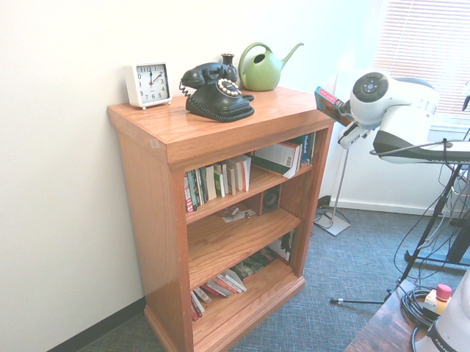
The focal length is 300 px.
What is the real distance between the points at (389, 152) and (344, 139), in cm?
18.4
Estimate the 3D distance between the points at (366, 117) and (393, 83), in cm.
9.8
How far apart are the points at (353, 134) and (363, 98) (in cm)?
17.8
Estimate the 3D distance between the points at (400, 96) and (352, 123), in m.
0.188
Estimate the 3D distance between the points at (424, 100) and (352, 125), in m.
0.189
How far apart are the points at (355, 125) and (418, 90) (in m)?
0.182
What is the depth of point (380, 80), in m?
0.612
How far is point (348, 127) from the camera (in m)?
0.795
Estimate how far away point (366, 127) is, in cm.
76.1
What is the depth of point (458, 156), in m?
0.546
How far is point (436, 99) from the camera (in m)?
0.609
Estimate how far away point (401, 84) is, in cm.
61.3
